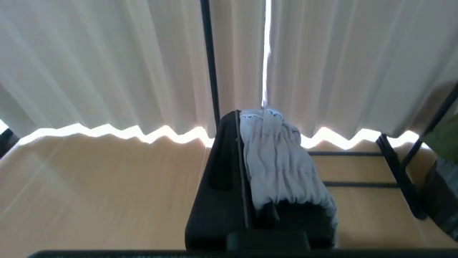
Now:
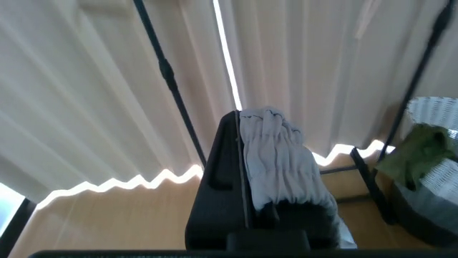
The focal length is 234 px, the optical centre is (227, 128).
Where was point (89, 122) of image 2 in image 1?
[93, 41]
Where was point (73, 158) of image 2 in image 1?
[68, 88]
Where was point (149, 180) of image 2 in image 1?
[146, 134]
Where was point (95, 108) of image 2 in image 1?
[103, 23]
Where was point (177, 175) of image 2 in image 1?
[178, 134]
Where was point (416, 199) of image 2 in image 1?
out of view
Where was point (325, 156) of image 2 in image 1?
[349, 138]
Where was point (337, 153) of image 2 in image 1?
[361, 138]
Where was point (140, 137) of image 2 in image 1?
[146, 75]
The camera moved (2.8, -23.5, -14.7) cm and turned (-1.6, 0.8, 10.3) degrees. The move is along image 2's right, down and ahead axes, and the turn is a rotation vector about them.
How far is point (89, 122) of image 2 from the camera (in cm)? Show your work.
Match in image 1: (93, 41)
Lens distortion: small
Without the rotation = (93, 41) rotated by (1.6, -0.8, -10.3) degrees = (73, 59)
Parallax in y = 59 - 122 = -63 px
Pixels from centre = 59 - 128 = -69 px
Depth = (focal length × move down - pixels from centre × move ahead) / parallax = (234 × (-23.5) - (-69) × (-14.7)) / (-63) = (-5499 - 1014.3) / (-63) = -6513.3 / (-63) = 103.4 cm
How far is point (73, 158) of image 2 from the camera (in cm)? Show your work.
Match in image 1: (68, 88)
Lens distortion: small
Without the rotation = (68, 88) rotated by (1.6, -0.8, -10.3) degrees = (57, 111)
Parallax in y = 111 - 158 = -47 px
Pixels from centre = 111 - 128 = -17 px
Depth = (focal length × move down - pixels from centre × move ahead) / parallax = (234 × (-23.5) - (-17) × (-14.7)) / (-47) = (-5499 - 249.9) / (-47) = -5748.9 / (-47) = 122.3 cm
